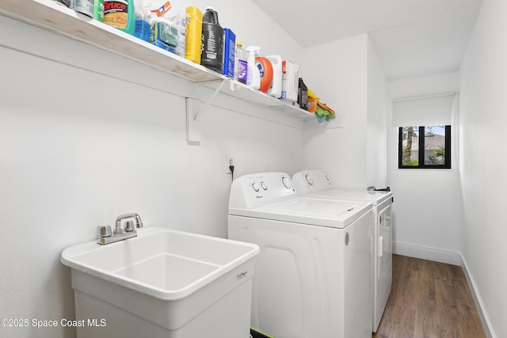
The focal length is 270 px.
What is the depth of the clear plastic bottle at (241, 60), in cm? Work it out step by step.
Edge pixels: (242, 42), (240, 82)
True span ≈ 22.8 cm
Span in pixels = √((242 − 240)² + (82 − 42)²) = 40 px
Distance = focal length × true span ÷ span in pixels = 270 × 22.8 ÷ 40 = 153.9 cm
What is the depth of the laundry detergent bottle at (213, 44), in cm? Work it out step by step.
Edge pixels: (213, 9), (211, 69)
True span ≈ 28.7 cm
Span in pixels = √((213 − 211)² + (69 − 9)²) = 60 px
Distance = focal length × true span ÷ span in pixels = 270 × 28.7 ÷ 60 = 129.2 cm
